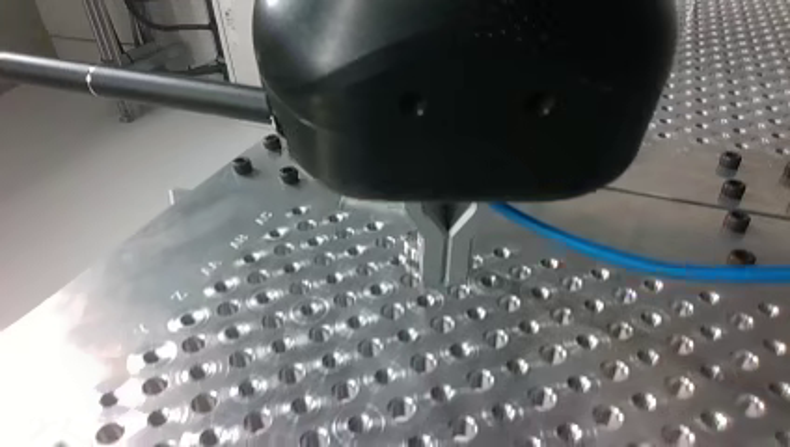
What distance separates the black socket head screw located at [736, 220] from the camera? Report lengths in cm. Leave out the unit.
24.8

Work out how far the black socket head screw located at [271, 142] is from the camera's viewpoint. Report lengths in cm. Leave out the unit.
32.5

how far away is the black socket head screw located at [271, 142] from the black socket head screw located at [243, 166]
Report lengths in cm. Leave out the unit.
3.0

